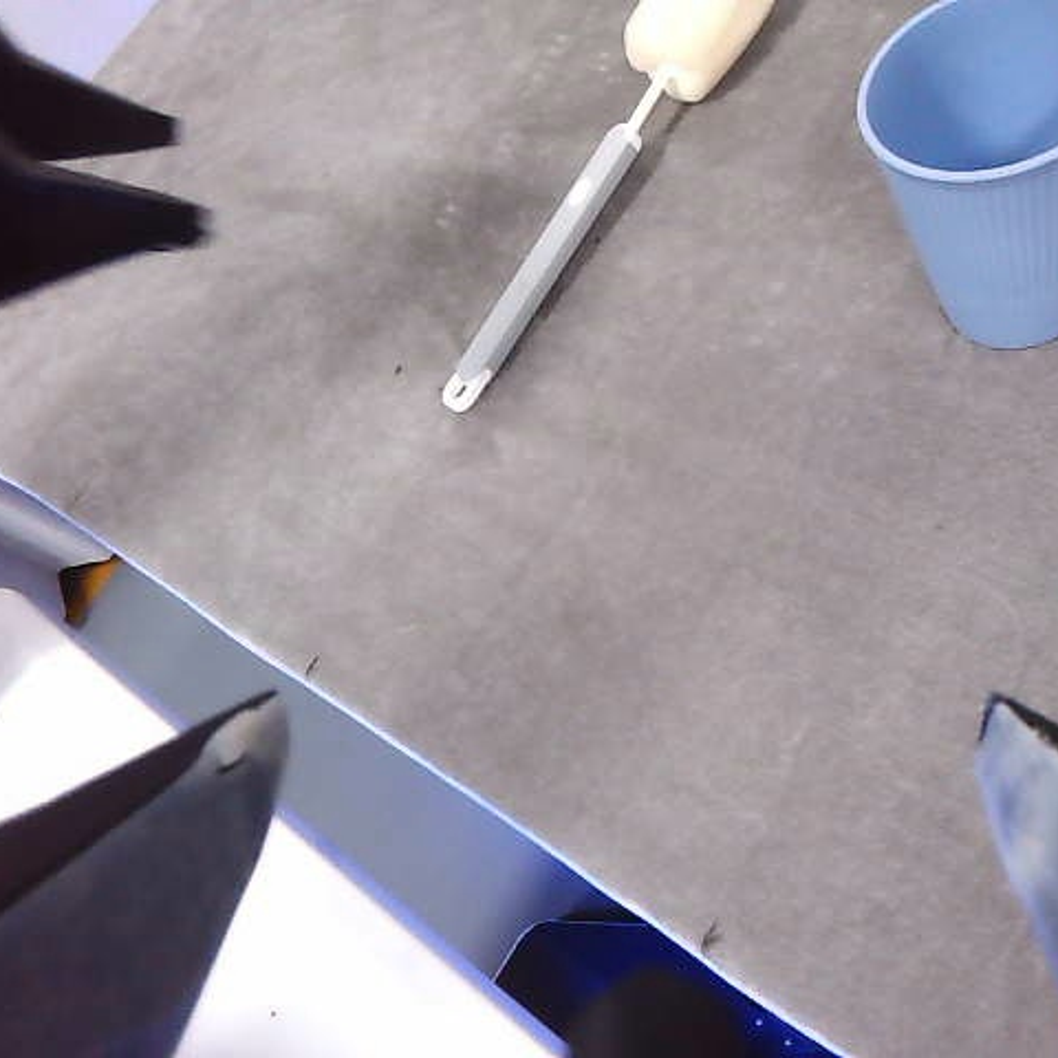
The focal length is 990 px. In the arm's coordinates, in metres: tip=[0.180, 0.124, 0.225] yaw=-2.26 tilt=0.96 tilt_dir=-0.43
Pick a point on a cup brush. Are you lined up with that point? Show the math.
Cup brush: pixel (578, 212)
Spot straight below the gripper: (871, 951)
Error right in the image ≈ -0.101 m
Error up in the image ≈ 0.337 m
Image right, in the arm's axes = (cos(yaw), sin(yaw)) = (cos(-2.26), sin(-2.26)) = (-0.636, -0.772)
Image up, in the arm's axes = (-sin(yaw), cos(yaw)) = (0.772, -0.636)
Move = error right * image right + error up * image up = -0.101 * (-0.636, -0.772) + 0.337 * (0.772, -0.636) = (0.324, -0.136) m
Goal = tip + move = (0.180, 0.124) + (0.324, -0.136) = (0.504, -0.012) m
Distance to move = sqrt(0.324^2 + (-0.136)^2) = 0.351 m
Lined up (within 0.02 m)? 0.351 >= 0.02, so no
